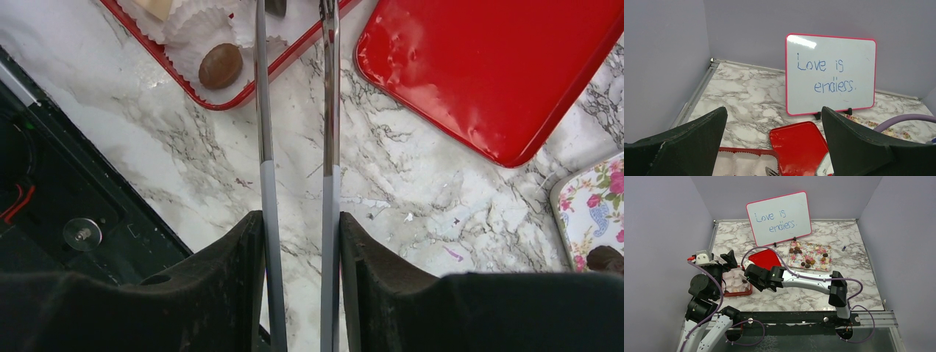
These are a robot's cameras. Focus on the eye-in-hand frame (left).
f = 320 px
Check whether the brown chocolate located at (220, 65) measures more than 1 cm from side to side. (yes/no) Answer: yes
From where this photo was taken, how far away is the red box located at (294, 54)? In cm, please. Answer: 21.9 cm
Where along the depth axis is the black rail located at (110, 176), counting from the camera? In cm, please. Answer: 26.3 cm
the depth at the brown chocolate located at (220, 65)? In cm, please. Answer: 23.2 cm
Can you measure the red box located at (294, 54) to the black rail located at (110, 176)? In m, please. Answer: 0.182 m
